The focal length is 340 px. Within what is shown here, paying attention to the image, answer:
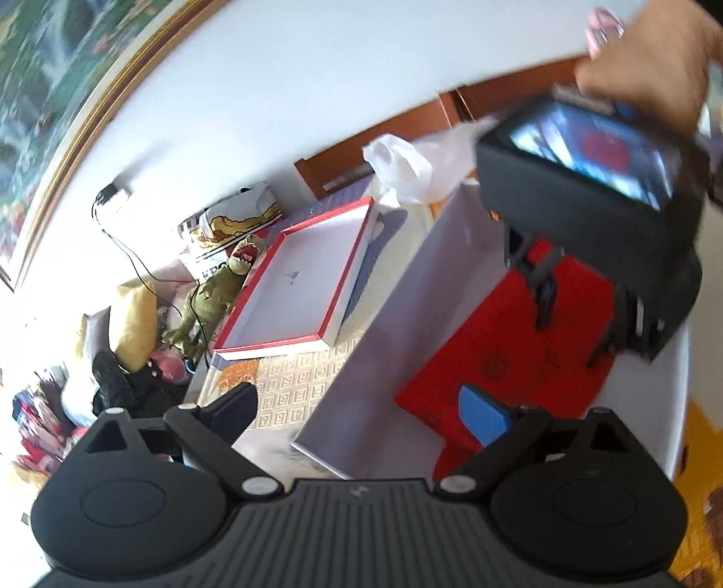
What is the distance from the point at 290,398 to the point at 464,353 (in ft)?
0.73

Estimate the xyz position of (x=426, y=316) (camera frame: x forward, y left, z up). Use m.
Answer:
(0.292, -0.059, -0.008)

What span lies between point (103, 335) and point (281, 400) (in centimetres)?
119.0

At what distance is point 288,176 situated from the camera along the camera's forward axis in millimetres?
826

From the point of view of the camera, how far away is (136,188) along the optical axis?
32.77 inches

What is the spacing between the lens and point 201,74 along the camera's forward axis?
0.62m

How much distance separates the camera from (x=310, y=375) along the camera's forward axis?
15.66 inches

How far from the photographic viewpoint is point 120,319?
0.99m

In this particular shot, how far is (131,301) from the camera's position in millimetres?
976

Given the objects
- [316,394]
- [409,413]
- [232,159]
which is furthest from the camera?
[232,159]

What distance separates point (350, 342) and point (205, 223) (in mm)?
574

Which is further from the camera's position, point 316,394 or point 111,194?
point 111,194

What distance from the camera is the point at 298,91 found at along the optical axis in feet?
2.20

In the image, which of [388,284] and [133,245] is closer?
[388,284]

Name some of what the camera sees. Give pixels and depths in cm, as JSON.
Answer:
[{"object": "white box", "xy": [384, 343], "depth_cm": 26.2}, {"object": "patterned mat", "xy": [289, 385], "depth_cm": 40.3}, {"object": "red-rimmed white lid", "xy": [298, 281], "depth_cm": 55.6}, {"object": "red bag", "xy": [505, 353], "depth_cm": 24.9}, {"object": "yellow cushion", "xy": [131, 321], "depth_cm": 96.4}, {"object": "green dinosaur toy", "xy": [217, 289], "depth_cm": 73.1}]

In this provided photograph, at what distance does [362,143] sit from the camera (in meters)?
0.73

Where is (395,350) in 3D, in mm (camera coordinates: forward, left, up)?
(268, -29, -35)

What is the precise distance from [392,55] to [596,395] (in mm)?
756
